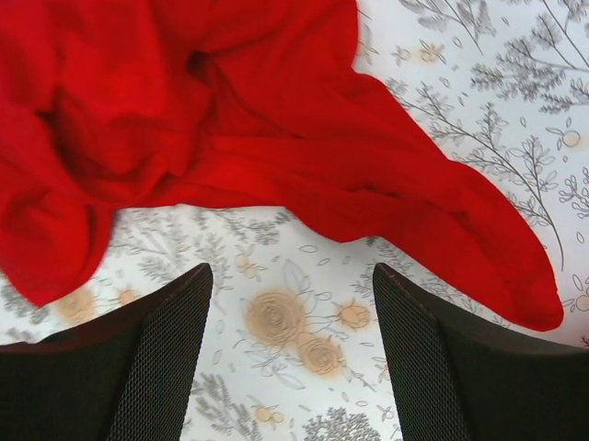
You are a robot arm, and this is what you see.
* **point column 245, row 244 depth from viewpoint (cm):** 25.6
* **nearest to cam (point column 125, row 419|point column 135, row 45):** point column 125, row 419
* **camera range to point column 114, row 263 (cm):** 28.0
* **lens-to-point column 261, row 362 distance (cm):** 26.6
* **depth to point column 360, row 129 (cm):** 21.9
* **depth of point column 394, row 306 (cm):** 11.8
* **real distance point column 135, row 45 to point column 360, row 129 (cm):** 13.5
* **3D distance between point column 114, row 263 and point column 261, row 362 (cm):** 13.7
